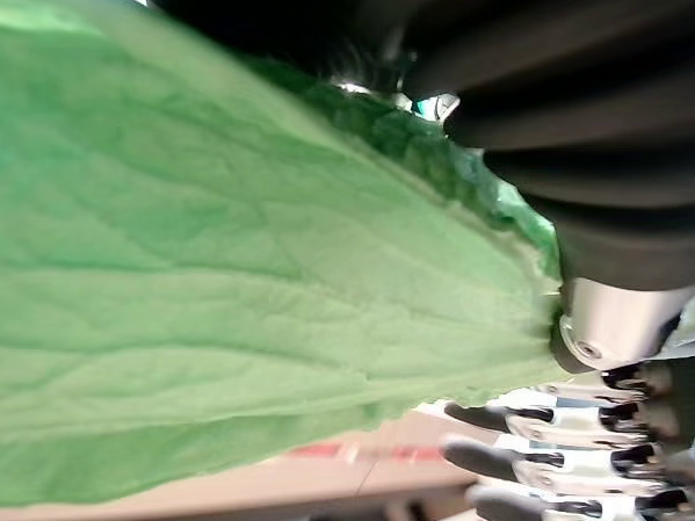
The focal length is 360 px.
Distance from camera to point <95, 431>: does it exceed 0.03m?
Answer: Yes
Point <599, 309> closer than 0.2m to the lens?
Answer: Yes
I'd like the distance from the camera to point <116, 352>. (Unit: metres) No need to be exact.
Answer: 0.07
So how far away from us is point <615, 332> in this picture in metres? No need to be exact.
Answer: 0.09
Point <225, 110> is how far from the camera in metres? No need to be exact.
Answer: 0.07
